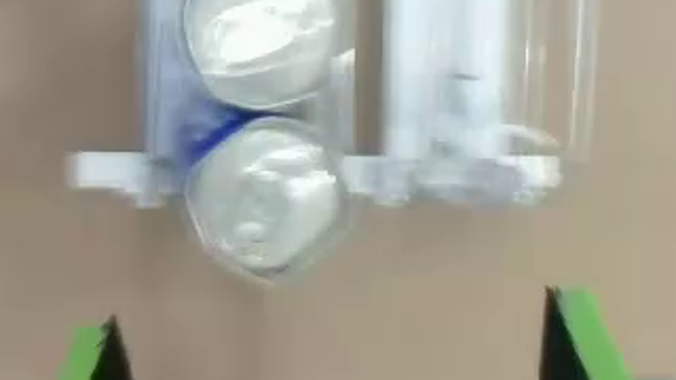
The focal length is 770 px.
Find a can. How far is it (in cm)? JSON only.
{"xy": [263, 11], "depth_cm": 22.8}
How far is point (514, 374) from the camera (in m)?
0.416
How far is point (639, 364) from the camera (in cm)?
43.5
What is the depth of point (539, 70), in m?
0.403
